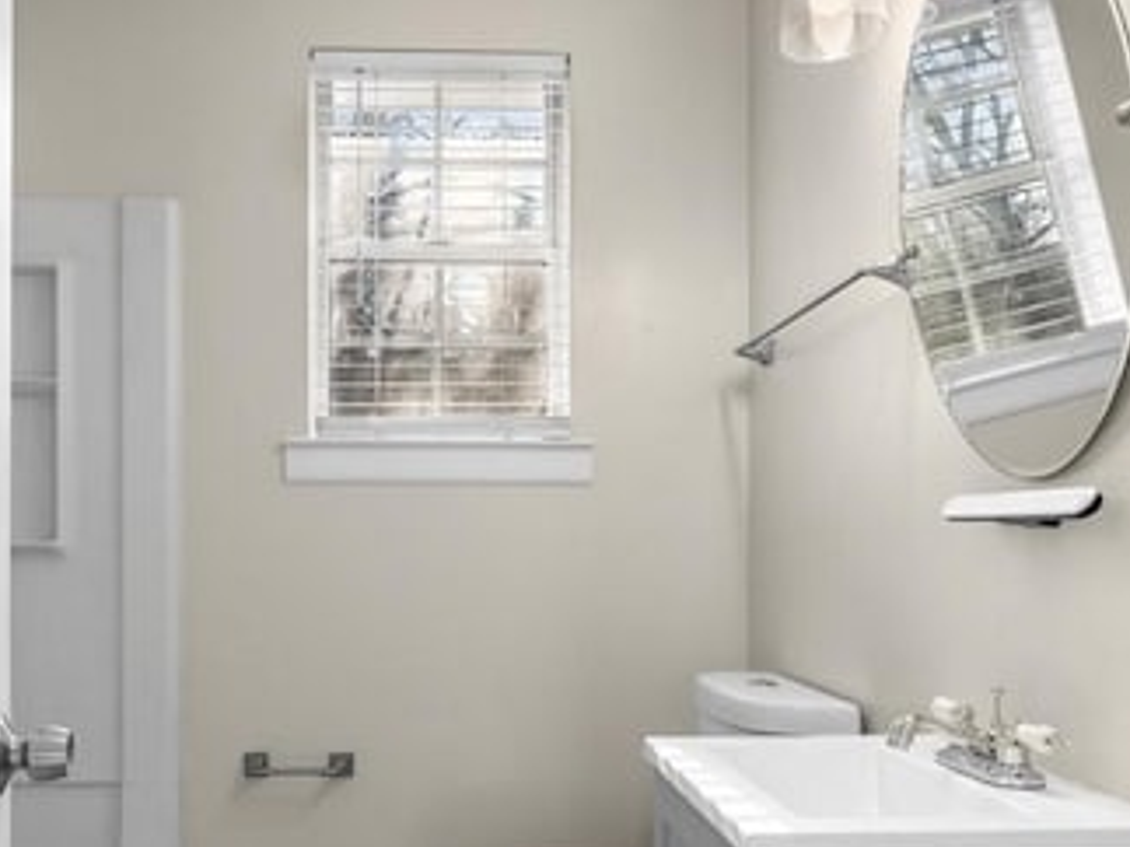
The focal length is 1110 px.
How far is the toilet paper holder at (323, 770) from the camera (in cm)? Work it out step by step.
Endpoints: (240, 765), (356, 765)
Actual size ≈ 26.2 cm
Size in the image = 356 − 240 = 116 px
Depth = focal length × actual size / size in the image = 1110 × 26.2 / 116 = 250.7 cm
